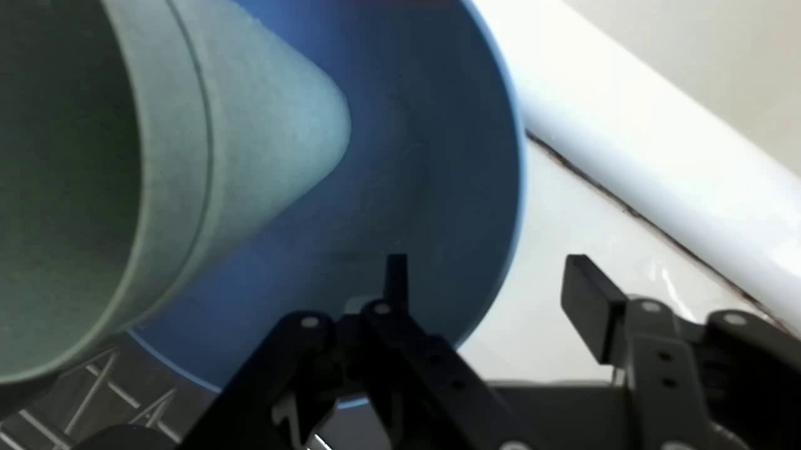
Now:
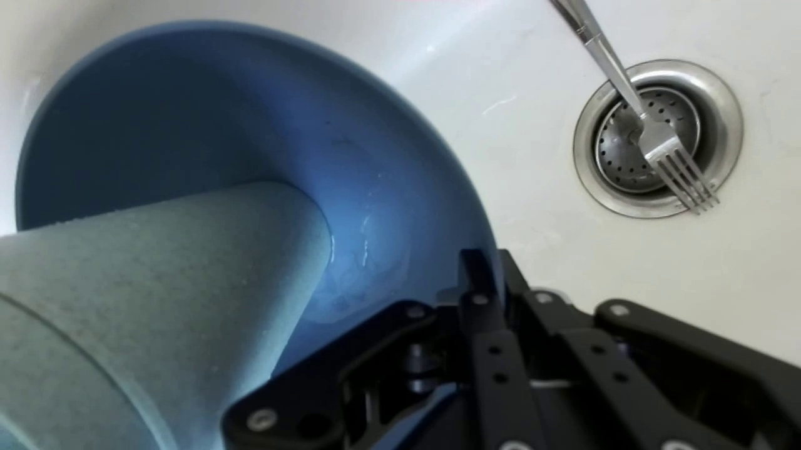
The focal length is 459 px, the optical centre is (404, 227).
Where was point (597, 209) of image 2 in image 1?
out of view
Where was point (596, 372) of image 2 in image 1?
on the gripper
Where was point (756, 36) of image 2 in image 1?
out of view
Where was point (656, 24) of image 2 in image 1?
out of view
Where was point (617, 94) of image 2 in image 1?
out of view
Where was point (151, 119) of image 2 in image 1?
out of view
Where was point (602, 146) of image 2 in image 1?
out of view
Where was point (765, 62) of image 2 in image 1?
out of view
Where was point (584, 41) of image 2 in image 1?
out of view
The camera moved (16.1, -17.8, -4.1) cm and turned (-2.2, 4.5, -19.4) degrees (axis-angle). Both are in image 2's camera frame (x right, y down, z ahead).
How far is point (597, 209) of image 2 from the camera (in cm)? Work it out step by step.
Same point in image 1: out of view, so can't triangulate
Depth ≈ 36.3 cm
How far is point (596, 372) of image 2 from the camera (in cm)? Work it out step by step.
Same point in image 1: it moves with the camera, so can't triangulate
Depth ≈ 9.0 cm
